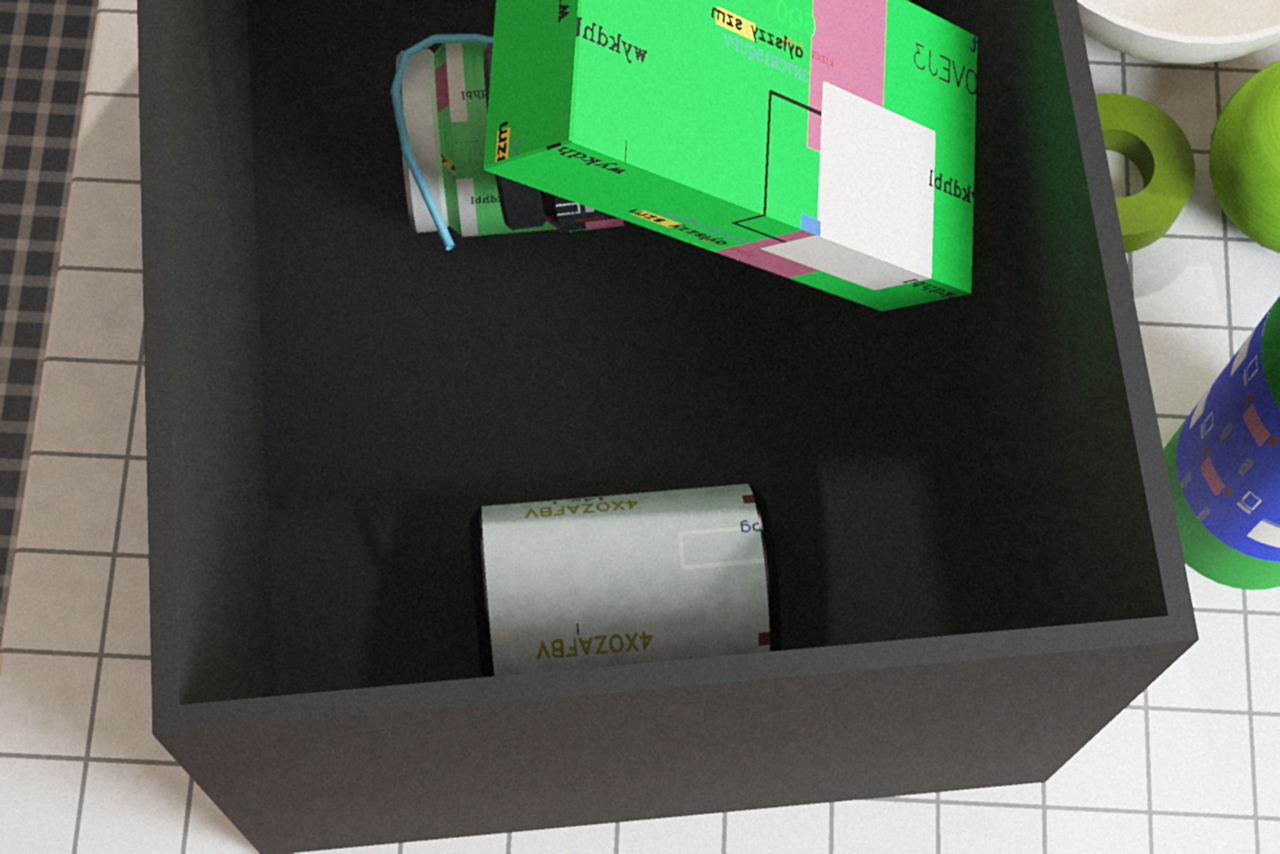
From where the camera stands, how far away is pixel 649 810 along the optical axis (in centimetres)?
80.0

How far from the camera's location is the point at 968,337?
2.834 ft

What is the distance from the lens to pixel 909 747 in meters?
0.73

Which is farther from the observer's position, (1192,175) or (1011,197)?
(1192,175)

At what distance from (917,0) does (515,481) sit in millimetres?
266

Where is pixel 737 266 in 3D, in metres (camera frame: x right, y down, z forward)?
(0.041, -0.067, 0.896)

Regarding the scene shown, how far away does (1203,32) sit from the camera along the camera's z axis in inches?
36.83

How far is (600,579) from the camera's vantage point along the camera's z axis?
77.2 cm

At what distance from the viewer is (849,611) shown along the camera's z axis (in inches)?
33.32

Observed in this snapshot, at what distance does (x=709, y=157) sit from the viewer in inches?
25.05

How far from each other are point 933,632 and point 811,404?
0.10 m

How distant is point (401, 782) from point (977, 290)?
30.2cm

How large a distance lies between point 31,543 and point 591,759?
27.8cm

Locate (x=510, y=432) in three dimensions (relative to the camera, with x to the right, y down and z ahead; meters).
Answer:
(-0.052, 0.002, 0.869)

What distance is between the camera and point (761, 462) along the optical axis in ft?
2.84

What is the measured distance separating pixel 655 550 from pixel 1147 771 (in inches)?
8.53

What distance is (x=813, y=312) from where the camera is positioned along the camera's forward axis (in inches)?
35.04

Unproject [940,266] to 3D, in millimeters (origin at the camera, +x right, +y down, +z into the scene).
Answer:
(99, -53, 709)

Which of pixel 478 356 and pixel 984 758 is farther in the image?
pixel 478 356

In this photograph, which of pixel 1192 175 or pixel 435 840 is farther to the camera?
pixel 1192 175

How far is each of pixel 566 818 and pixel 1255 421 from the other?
287mm
